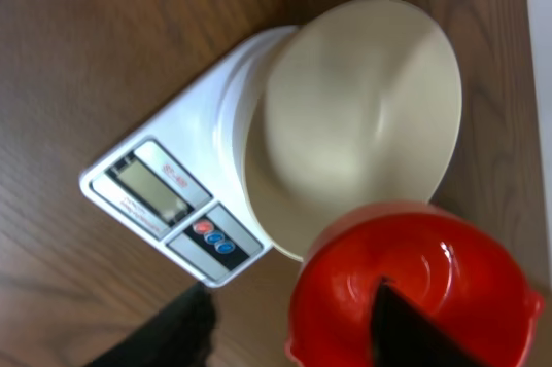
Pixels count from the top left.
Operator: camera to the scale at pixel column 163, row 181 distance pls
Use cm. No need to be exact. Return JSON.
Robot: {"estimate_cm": 24}
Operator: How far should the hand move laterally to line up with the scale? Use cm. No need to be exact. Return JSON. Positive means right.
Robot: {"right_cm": -9}
